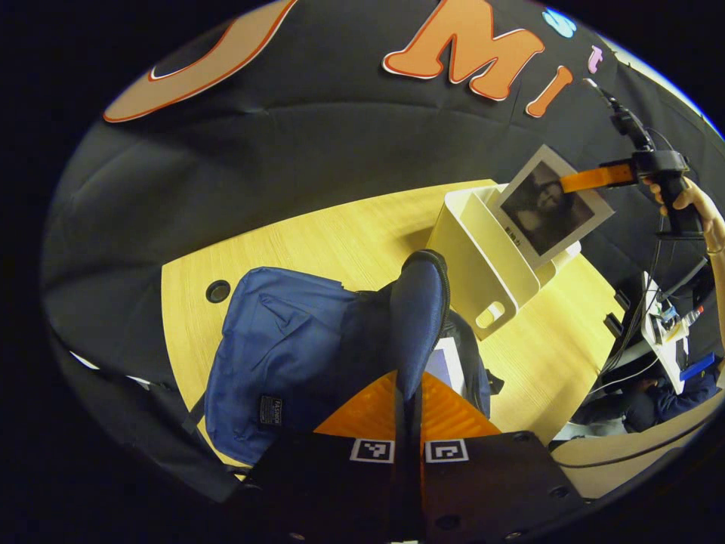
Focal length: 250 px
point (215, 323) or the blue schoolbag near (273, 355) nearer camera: the blue schoolbag near (273, 355)
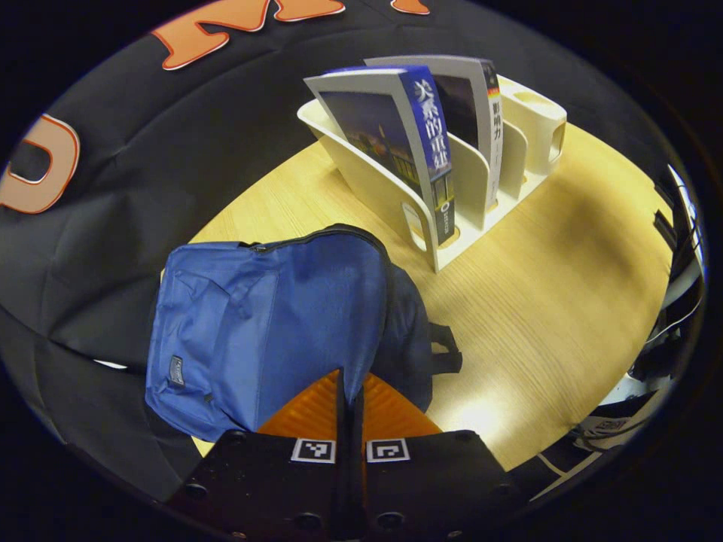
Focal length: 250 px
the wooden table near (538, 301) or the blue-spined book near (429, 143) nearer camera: the blue-spined book
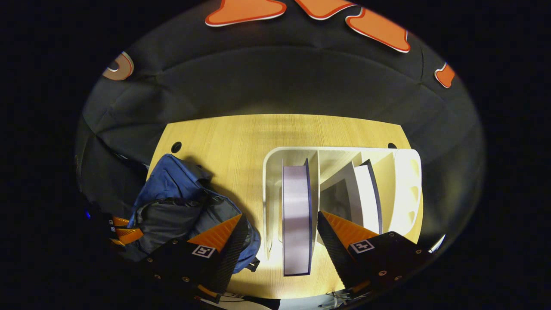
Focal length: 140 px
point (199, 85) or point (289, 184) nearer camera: point (289, 184)
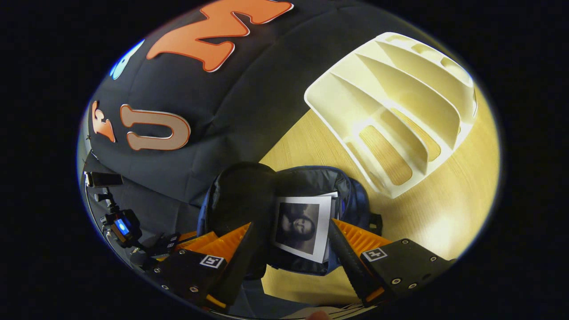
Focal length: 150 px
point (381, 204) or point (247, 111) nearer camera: point (381, 204)
